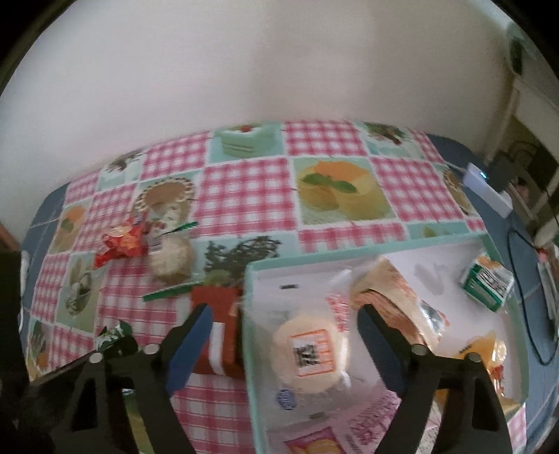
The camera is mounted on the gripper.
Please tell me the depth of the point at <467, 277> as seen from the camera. 16.4 centimeters
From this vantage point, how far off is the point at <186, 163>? 28.7 centimeters
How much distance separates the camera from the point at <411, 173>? 26.8 centimeters
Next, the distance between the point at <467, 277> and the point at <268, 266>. 20.8 centimeters
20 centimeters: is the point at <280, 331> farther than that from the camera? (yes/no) No
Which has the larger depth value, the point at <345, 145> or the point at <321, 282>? The point at <345, 145>
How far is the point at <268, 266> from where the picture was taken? 17.0 centimeters
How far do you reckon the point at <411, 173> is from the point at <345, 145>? 10.9 centimeters
